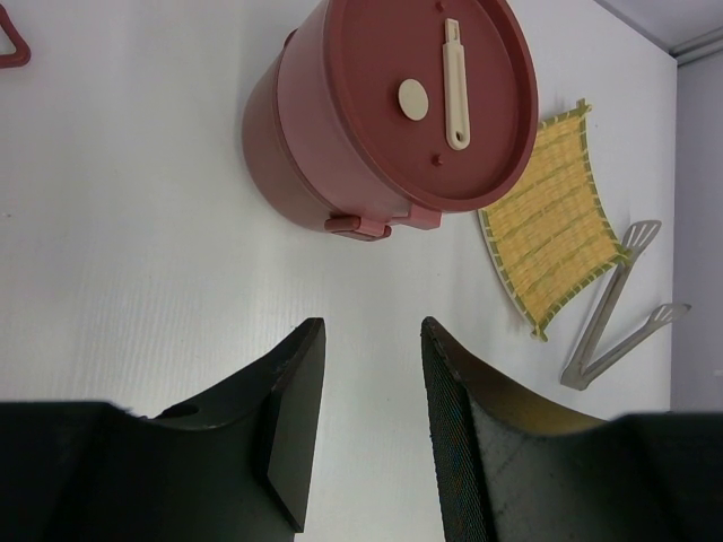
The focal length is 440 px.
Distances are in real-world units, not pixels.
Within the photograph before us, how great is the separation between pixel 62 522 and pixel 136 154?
0.322 metres

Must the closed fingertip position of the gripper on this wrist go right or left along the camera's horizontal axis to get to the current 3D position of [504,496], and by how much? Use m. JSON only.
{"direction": "right", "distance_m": 0.017}

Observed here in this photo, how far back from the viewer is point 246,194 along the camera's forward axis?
344 millimetres

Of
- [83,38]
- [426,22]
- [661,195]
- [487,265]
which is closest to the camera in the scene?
[426,22]

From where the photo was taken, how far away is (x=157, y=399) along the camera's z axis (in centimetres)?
30.8

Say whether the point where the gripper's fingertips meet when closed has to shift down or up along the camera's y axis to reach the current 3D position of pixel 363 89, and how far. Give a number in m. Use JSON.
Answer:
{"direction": "up", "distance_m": 0.108}

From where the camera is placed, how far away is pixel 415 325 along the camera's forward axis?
16.77 inches

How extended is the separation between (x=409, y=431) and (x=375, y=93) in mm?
316

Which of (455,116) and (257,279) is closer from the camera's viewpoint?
(455,116)

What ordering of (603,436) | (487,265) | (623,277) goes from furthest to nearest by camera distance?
1. (623,277)
2. (487,265)
3. (603,436)

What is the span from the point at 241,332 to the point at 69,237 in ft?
0.430

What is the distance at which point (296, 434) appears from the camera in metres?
0.099

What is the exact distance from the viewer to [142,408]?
0.303 metres

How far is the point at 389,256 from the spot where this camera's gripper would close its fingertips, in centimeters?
26.6

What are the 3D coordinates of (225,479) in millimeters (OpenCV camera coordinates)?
(-18, 27, 57)

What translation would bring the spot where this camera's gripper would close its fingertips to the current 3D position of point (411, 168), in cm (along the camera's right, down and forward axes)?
(2.2, -7.3, 8.1)

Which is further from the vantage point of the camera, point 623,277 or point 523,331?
point 623,277

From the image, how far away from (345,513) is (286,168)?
0.972 feet

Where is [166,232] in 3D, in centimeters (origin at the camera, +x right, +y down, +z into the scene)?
(-14.3, -2.8, 31.3)

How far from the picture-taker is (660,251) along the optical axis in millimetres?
678

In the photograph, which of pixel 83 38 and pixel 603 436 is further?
pixel 83 38

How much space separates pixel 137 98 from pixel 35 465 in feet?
1.098

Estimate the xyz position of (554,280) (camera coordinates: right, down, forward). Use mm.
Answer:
(224, 11, 528)

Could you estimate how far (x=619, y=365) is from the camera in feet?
1.996

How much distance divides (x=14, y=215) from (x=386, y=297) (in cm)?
28.1

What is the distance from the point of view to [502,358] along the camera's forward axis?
1.600 feet

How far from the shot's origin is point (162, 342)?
1.019 ft
